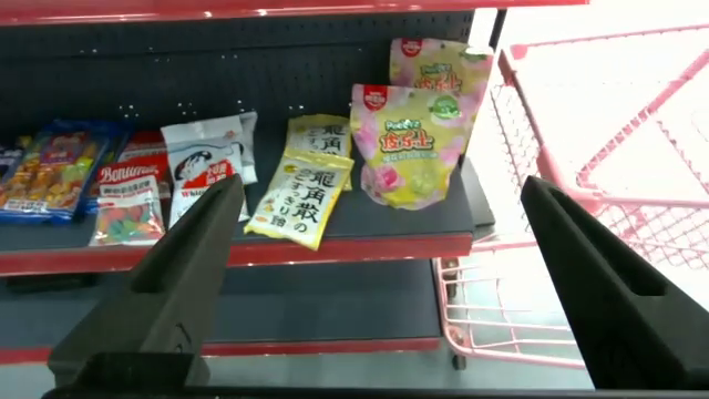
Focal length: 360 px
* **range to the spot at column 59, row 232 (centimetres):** 61
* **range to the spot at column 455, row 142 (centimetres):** 53
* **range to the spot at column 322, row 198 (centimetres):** 61
